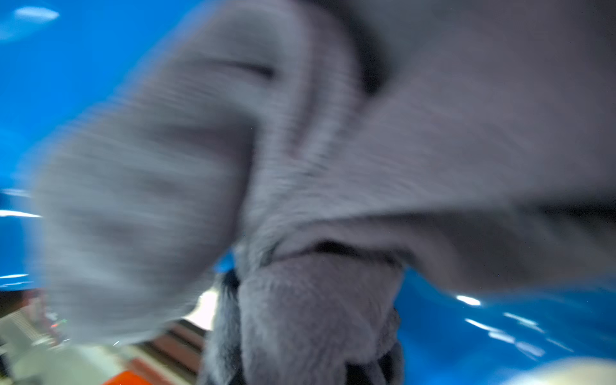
<question>The spot at column 499, row 324 to the spot at column 484, row 313, how far? Give it in mm. Format: JSON</question>
<answer>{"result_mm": 6}</answer>
<question>Is the camera more than 38mm away from the spot at column 484, row 313? Format: JSON</question>
<answer>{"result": true}</answer>
<question>Which object lies further away from the lens, the spot at column 92, row 362 or the spot at column 195, row 113? Format: JSON</question>
<answer>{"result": "spot at column 92, row 362"}</answer>
<question>Please report the distance between the lens and the spot at column 499, row 324. Give it in mm. Format: JSON</question>
<answer>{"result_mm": 83}</answer>
<question>Range to the spot at column 251, row 49? Give it in mm. Format: JSON</question>
<answer>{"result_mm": 63}</answer>
<question>depth of the spot at column 95, row 141
Give it in mm. Format: JSON</question>
<answer>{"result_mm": 59}</answer>
